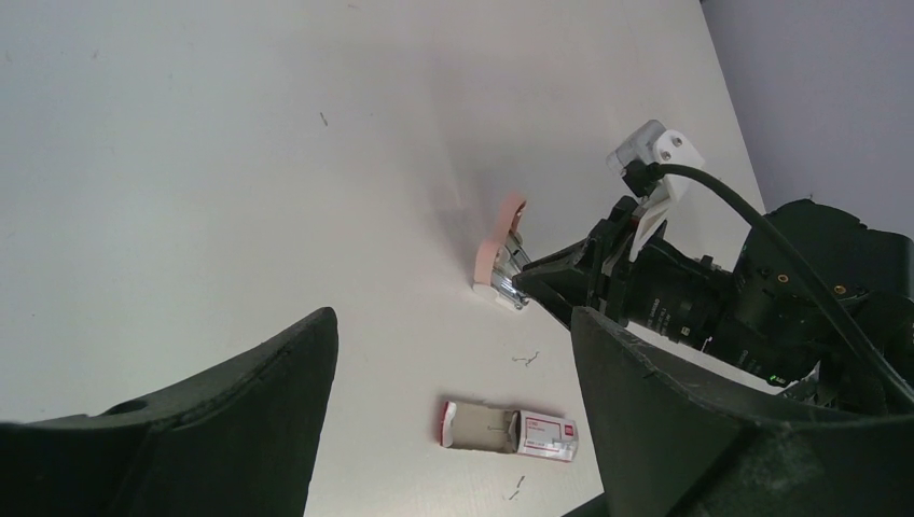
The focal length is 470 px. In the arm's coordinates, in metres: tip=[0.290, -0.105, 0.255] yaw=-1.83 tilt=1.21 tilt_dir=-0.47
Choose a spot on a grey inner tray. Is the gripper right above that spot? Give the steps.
Grey inner tray: at (474, 425)
Going straight down, the gripper lands at: (304, 361)
Offset right in the picture ~ 0.151 m
Offset up in the picture ~ -0.053 m
Picture right, in the arm's axes = (cos(yaw), sin(yaw)) = (cos(-1.83), sin(-1.83)) = (-0.256, -0.967)
Picture up, in the arm's axes = (-sin(yaw), cos(yaw)) = (0.967, -0.256)
Move = offset right * picture right + offset up * picture up = 0.151 * (-0.256, -0.967) + (-0.053) * (0.967, -0.256) = (-0.090, -0.132) m
Goal = tip + move = (0.290, -0.105) + (-0.090, -0.132) = (0.200, -0.237) m
Length of the move = sqrt((-0.090)**2 + (-0.132)**2) = 0.160 m
Lined up (within 0.02 m)? 0.160 >= 0.02, so no
